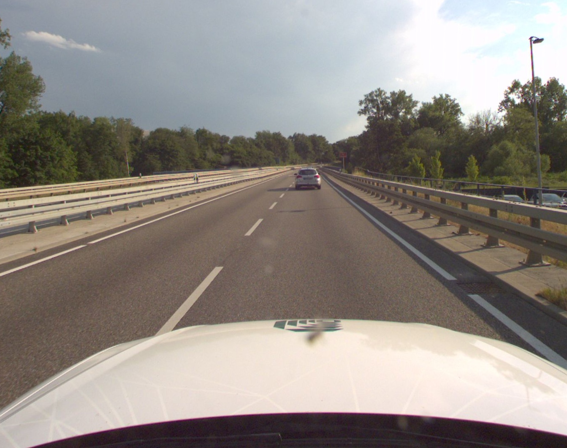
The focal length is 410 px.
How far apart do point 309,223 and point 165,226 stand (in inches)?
167

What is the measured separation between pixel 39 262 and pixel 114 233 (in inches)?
134

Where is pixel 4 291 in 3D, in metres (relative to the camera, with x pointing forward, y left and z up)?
(6.04, 3.82, -0.87)

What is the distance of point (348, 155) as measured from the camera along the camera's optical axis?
2050 inches

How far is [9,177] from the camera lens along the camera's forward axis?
210ft

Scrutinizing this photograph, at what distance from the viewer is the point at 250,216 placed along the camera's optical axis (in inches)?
557

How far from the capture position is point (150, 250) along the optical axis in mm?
8775

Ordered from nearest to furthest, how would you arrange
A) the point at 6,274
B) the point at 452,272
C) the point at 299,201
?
the point at 452,272
the point at 6,274
the point at 299,201

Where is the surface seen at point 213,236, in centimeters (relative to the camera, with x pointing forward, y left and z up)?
(1028, 166, -26)

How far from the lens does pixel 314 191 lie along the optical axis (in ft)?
92.2

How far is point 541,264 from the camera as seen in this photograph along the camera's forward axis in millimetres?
6076

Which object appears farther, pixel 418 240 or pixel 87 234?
pixel 87 234

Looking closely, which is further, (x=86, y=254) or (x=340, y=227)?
(x=340, y=227)

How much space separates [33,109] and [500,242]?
85110 millimetres

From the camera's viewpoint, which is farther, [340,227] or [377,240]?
[340,227]

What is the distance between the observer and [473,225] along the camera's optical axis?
727 centimetres

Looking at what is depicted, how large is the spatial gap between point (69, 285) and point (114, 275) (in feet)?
2.05

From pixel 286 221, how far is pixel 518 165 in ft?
221

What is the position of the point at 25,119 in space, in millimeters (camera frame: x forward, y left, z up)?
(70392, 43740, 17786)

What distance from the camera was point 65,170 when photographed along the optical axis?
75.5m

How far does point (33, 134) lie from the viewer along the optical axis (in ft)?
227

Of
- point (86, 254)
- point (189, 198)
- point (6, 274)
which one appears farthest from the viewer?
point (189, 198)

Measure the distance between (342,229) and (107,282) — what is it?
20.2ft
